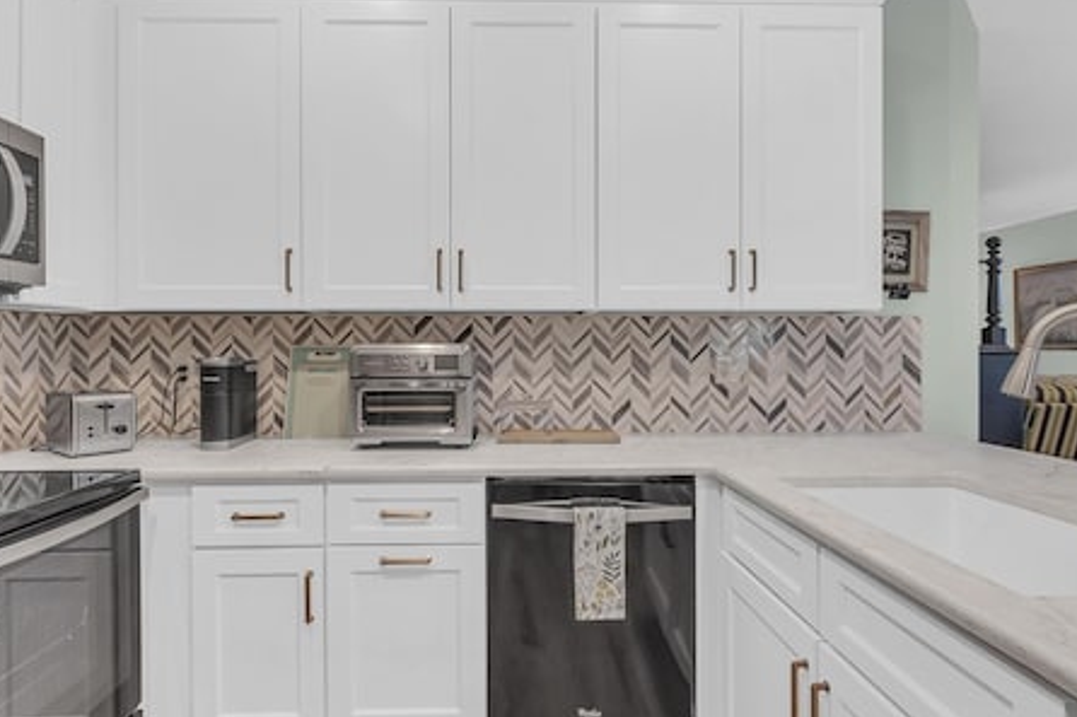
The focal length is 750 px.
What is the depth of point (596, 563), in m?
2.002
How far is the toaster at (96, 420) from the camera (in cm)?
215.2
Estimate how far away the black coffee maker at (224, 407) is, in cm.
224.2
